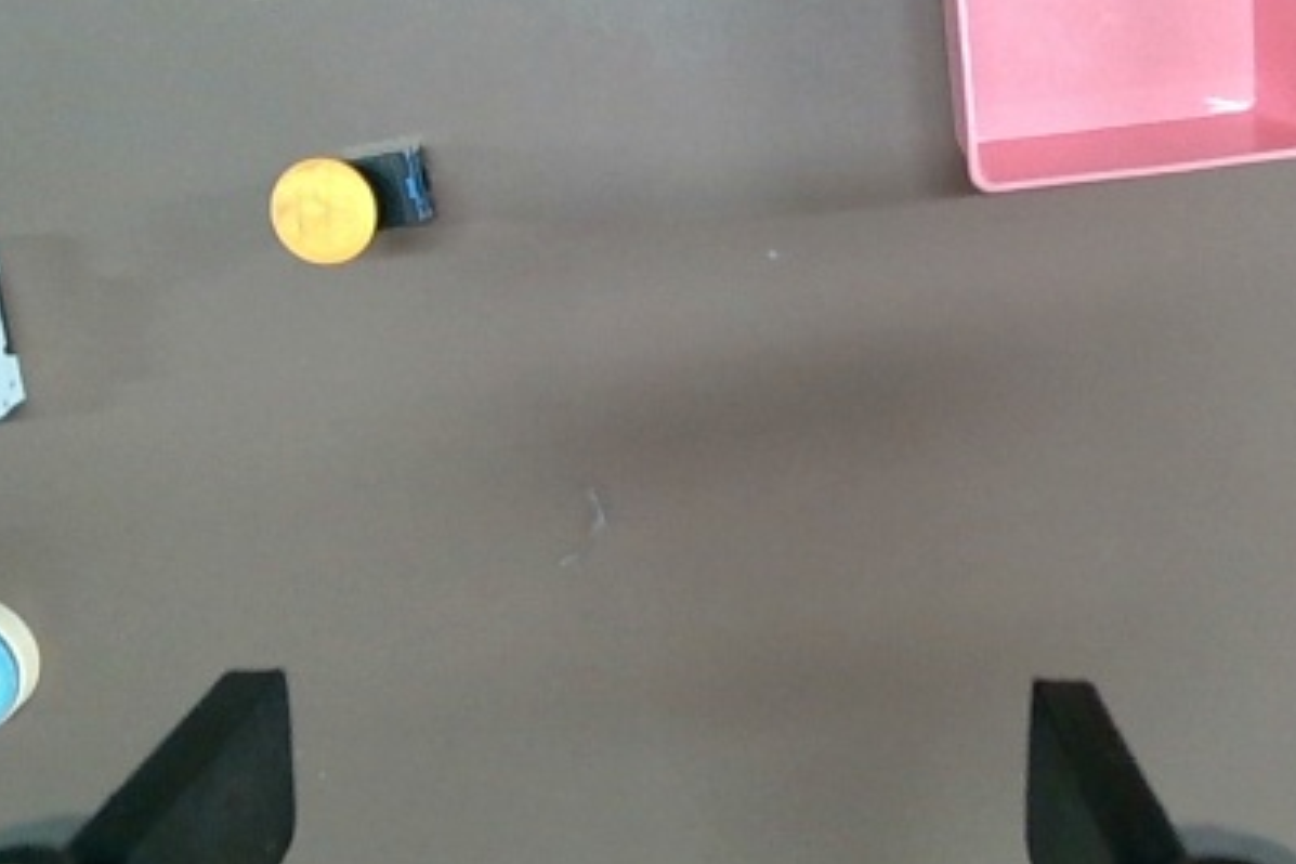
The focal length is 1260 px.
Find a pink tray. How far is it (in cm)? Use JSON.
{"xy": [1148, 21], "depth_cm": 52.2}
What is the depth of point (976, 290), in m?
0.546
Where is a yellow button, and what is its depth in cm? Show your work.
Position in the image: (326, 216)
Opposite edges: (323, 157), (323, 264)
Size in the image = 264 - 157 = 107 px
Actual size ~ 3.8 cm
Distance from the camera = focal length * actual size / size in the image = 1260 * 3.8 / 107 = 44.7 cm
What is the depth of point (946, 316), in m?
0.548
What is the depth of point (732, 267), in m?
0.542
